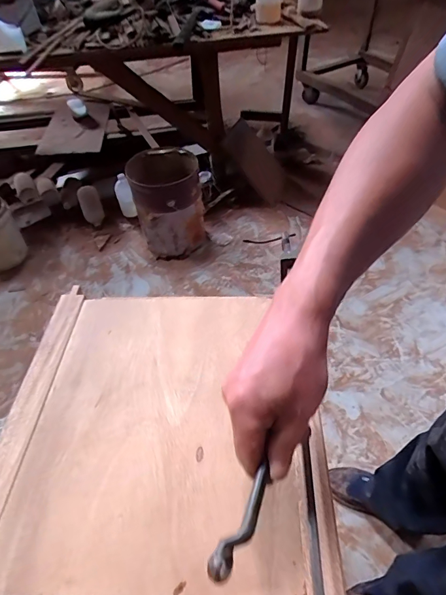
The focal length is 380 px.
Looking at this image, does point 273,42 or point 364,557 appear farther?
point 273,42

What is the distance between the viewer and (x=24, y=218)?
63.09 inches

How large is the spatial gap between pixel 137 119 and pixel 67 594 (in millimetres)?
2048

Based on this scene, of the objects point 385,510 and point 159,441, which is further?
point 385,510

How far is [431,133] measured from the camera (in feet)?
0.978

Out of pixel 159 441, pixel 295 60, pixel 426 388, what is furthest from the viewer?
pixel 295 60

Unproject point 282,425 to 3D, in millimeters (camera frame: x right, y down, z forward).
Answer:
(42, 91, 270)

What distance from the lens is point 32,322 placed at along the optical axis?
1440mm

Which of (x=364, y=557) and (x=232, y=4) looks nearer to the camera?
(x=364, y=557)

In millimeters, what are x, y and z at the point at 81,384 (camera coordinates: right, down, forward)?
(-167, 103, 446)

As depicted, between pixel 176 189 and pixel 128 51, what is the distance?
489 millimetres

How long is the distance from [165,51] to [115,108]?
2.083 ft

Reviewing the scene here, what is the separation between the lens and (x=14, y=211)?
160.0cm

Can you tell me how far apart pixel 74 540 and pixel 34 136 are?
2.049 metres

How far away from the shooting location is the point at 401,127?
305mm

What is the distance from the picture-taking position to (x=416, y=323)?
1391 millimetres

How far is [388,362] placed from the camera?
128.0 centimetres

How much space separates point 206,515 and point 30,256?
4.687 feet

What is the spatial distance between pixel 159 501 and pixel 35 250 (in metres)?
1.405

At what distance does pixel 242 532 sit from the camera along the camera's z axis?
25.9 cm

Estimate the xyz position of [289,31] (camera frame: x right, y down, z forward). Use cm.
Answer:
(24.6, -98.7, 140.3)

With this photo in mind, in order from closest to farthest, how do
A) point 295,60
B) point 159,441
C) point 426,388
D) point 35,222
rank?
point 159,441, point 426,388, point 35,222, point 295,60

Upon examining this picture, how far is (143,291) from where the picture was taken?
4.979 ft
